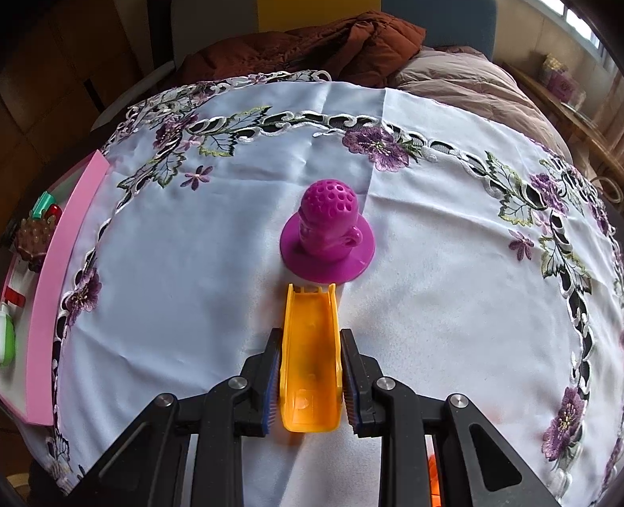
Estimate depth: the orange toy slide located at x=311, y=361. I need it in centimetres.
~10.1 cm
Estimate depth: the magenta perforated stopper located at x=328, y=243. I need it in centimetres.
~12.2 cm
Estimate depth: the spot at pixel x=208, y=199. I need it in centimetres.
~16.7 cm
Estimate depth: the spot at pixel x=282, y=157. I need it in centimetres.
~18.4 cm
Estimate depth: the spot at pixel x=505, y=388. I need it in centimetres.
~9.5 cm
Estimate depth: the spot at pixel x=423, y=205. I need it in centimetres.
~15.8 cm
